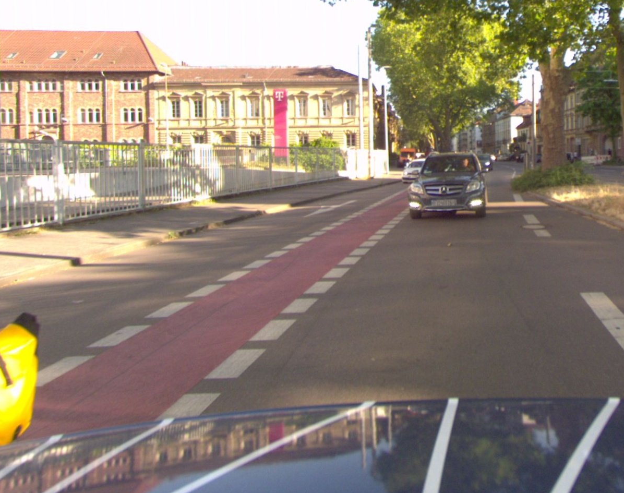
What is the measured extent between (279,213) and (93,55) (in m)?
55.7

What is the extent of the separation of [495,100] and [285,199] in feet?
157

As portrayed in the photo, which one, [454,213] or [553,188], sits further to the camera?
[553,188]

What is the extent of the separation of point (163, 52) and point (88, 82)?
934 centimetres

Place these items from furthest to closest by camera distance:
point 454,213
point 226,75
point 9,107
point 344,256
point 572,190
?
point 9,107, point 226,75, point 572,190, point 454,213, point 344,256

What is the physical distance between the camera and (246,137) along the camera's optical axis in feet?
191

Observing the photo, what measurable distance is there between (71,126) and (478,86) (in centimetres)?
4722

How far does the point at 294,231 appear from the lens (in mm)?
11744

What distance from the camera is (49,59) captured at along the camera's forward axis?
6222 cm

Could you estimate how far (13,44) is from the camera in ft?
214

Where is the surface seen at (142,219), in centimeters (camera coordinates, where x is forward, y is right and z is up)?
(1458, -420, 82)

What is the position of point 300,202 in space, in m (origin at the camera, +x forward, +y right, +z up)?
(18.09, -0.24, 1.58)

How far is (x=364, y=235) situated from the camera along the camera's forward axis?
10.3 m

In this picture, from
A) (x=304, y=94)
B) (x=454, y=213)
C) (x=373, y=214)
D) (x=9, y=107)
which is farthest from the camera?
(x=9, y=107)

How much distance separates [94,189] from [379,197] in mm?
10117

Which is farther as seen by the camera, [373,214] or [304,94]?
[304,94]

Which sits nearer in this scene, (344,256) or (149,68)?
(344,256)

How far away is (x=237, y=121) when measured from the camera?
58.3 m

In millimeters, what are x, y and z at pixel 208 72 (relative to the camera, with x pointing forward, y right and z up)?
(61107, -11964, 21190)

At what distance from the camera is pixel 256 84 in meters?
56.8

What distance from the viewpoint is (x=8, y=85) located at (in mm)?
62875

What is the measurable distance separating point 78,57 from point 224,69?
15.3m

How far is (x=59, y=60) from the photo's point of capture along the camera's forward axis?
2434 inches
